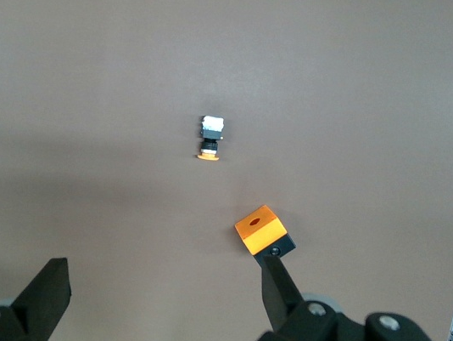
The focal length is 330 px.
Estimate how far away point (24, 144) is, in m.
0.588
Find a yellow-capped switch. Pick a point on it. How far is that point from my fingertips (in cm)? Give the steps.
Where the fingertips would meet: pixel (165, 262), depth ≈ 16.4 cm
Yellow-capped switch: pixel (261, 230), depth ≈ 55.5 cm
Ahead = object depth - fingertip depth = 55.5 - 16.4 = 39.1 cm
Right of the fingertips ≈ 13.7 cm
Down from the fingertips ≈ 9.0 cm
Distance = √(ahead² + right² + down²) = √(39.1² + 13.7² + 9.0²) = 42.4 cm
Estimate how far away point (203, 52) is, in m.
0.587
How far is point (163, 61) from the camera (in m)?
0.585
